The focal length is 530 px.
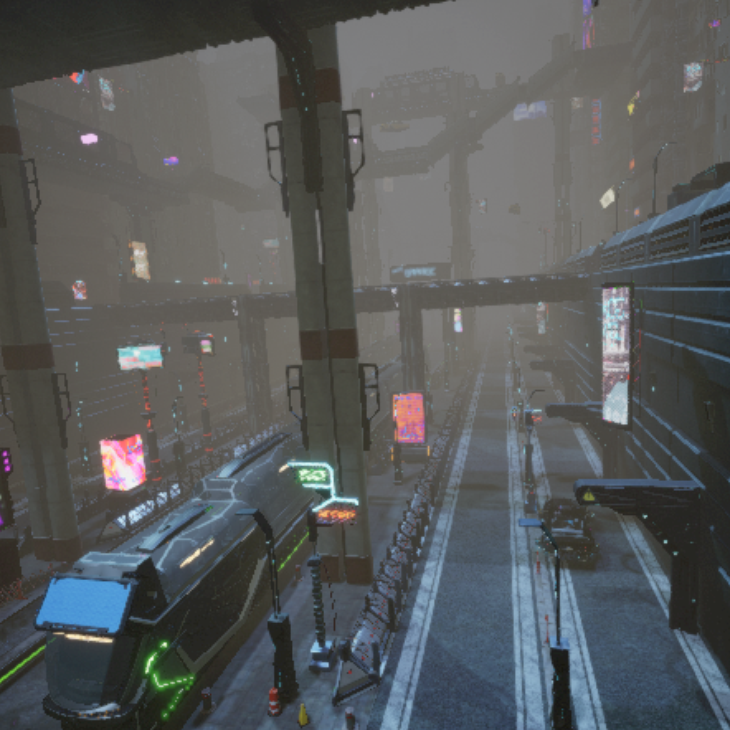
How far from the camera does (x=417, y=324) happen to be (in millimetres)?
40373

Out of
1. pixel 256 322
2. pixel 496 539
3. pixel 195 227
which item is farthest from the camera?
pixel 195 227

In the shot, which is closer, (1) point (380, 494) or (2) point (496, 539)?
(2) point (496, 539)

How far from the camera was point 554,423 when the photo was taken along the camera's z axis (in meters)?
43.5

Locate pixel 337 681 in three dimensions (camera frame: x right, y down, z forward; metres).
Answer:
(-0.78, 9.11, 15.06)

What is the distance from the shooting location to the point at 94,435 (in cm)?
4484

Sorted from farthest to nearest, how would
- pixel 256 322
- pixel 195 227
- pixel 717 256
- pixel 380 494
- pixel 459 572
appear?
pixel 195 227 > pixel 256 322 > pixel 380 494 > pixel 459 572 > pixel 717 256

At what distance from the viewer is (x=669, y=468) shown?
62.9 ft

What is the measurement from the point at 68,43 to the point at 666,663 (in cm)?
2711

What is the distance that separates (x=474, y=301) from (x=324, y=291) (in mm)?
21383

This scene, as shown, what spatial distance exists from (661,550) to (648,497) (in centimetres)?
655

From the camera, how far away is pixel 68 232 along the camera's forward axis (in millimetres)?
56441

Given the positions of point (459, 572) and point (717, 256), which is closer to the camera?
point (717, 256)

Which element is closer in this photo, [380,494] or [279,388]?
[380,494]

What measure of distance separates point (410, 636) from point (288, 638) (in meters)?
4.67

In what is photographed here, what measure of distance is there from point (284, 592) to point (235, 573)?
3693mm

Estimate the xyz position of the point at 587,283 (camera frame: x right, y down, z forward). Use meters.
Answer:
(15.54, -5.67, 36.79)

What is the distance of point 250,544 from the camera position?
18.8 m

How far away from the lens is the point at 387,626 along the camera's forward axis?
58.3 feet

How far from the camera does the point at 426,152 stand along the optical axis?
232ft

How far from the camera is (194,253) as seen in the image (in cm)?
7750

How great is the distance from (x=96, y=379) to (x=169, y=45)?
110ft

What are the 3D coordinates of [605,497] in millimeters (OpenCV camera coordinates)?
(7709, 4279, 16746)
